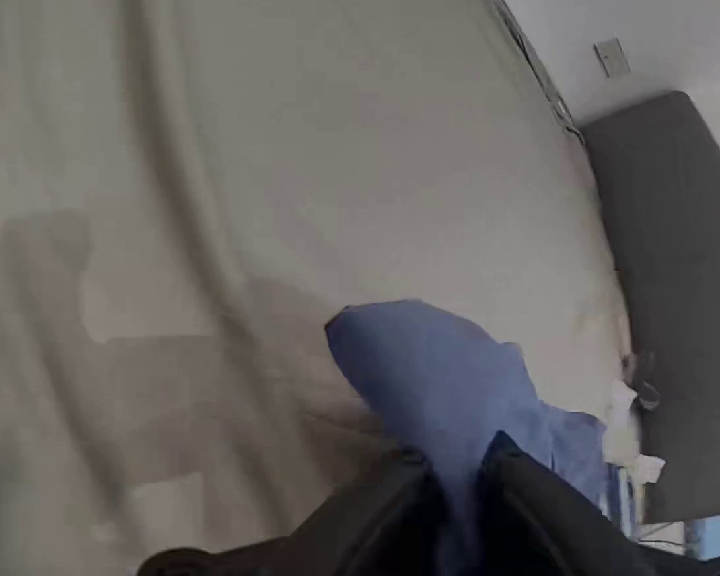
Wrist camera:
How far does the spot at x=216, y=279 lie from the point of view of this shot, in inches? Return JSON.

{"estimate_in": 7.0}

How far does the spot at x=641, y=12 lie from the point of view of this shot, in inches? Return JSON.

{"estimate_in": 30.4}

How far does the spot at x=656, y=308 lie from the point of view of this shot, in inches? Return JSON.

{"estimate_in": 33.3}

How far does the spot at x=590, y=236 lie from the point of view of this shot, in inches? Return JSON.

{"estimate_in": 32.2}

